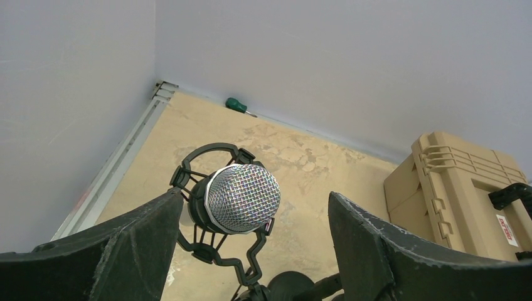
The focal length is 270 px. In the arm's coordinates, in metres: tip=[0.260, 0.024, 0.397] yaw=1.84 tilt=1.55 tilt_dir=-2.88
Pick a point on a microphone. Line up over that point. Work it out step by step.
Microphone: pixel (241, 197)
Where the gripper would land: (239, 229)
Offset right in the image ≈ -0.002 m
Offset up in the image ≈ 0.017 m
Image right, in the arm's axes = (cos(yaw), sin(yaw)) = (cos(1.84), sin(1.84)) = (-0.266, 0.964)
Image up, in the arm's axes = (-sin(yaw), cos(yaw)) = (-0.964, -0.266)
Move = offset right * image right + offset up * image up = -0.002 * (-0.266, 0.964) + 0.017 * (-0.964, -0.266) = (-0.016, -0.006) m
New position = tip + move = (0.260, 0.024) + (-0.016, -0.006) = (0.244, 0.018) m
Distance to move = sqrt((-0.016)^2 + (-0.006)^2) = 0.017 m
Lined up before the move (within 0.02 m)? 0.017 < 0.02, so yes
